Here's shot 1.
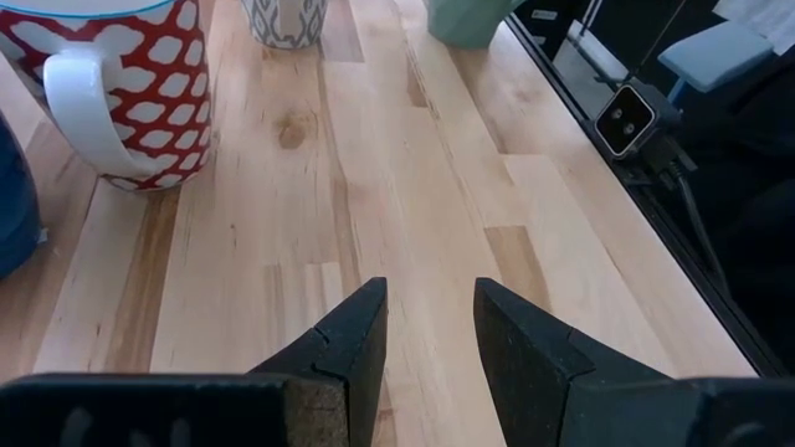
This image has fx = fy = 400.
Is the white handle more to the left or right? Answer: left
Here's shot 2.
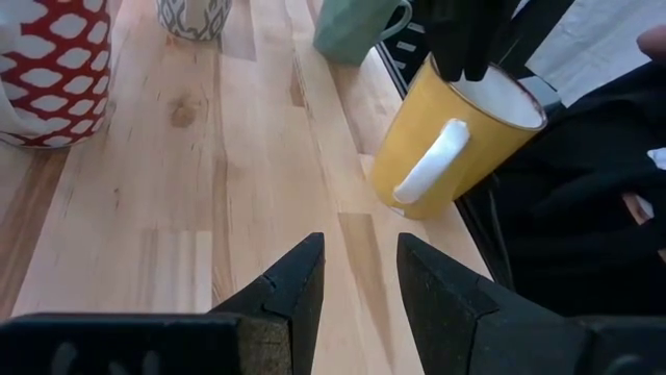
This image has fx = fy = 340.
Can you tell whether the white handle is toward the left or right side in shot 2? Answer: right
